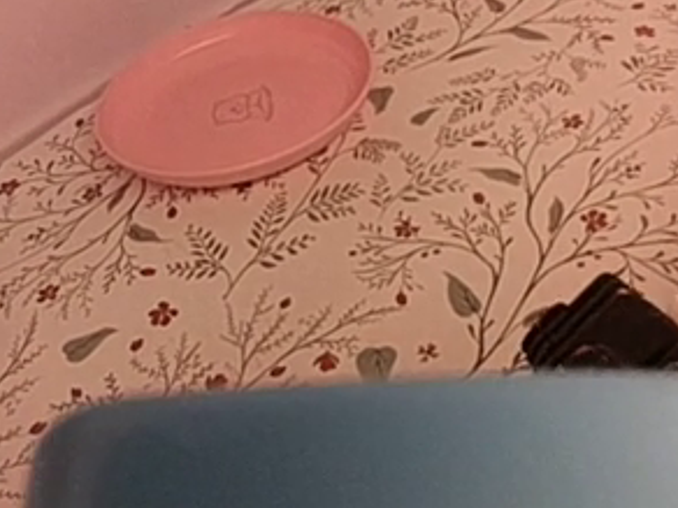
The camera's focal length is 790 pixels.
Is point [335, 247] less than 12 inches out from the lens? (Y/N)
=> N
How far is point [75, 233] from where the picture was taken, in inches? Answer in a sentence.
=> Point [75, 233] appears at a camera distance of 19 inches.
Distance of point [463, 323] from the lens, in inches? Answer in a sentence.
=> Seen from the camera, point [463, 323] lies at a depth of 15 inches.
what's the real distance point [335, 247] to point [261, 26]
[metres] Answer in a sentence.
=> The straight-line distance between point [335, 247] and point [261, 26] is 0.24 metres.
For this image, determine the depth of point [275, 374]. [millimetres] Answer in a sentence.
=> Point [275, 374] lies at roughly 387 millimetres from the camera.
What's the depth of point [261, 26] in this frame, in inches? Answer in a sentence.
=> The distance between the lens and point [261, 26] is 23 inches.
